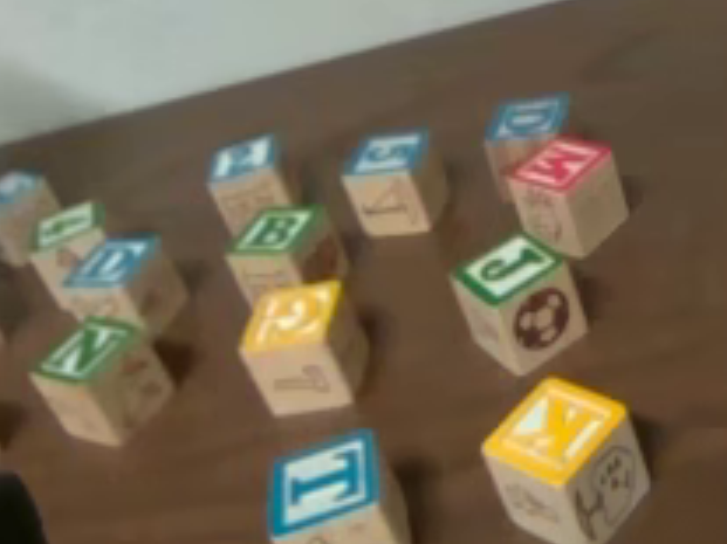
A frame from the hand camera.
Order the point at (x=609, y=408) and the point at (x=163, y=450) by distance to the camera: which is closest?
point at (x=609, y=408)

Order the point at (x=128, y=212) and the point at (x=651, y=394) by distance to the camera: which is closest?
point at (x=651, y=394)

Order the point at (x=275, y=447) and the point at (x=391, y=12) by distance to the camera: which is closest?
point at (x=275, y=447)

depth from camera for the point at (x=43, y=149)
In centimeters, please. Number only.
66.8

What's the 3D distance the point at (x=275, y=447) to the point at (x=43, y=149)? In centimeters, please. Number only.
33.6

